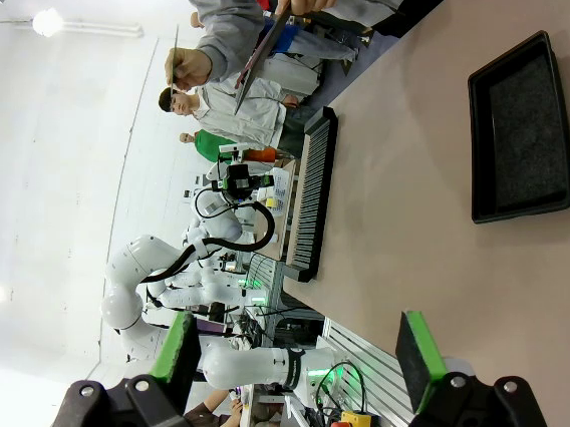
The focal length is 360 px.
### Is the surface at (36,209) located more distant from the camera compared to the surface at (414,123)? (Y/N)
Y

### Is the surface at (57,322) located more distant from the camera compared to the surface at (245,344)? (Y/N)
Y

### Is the surface at (558,391) located more distant from the camera compared to the surface at (539,357)? (Y/N)
N

### If I'm looking through this camera, how far away is the surface at (461,100)?
about 454 millimeters

### Let me check the distance from the surface at (558,391) to the surface at (461,100).
about 393 millimeters

### Can you estimate how far the surface at (539,357) is from the surface at (414,123)?
about 428 millimeters

### How far apart are the surface at (245,344) and the surface at (36,209) in real space, point to point?
about 4243 millimeters

